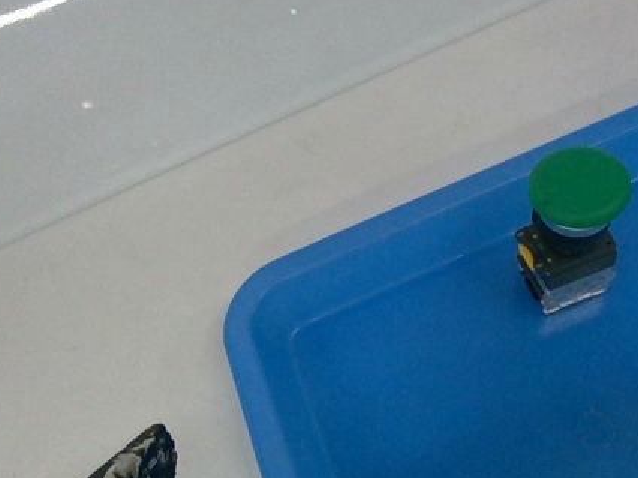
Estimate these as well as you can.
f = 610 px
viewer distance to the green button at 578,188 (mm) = 223
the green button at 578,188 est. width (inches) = 1.4
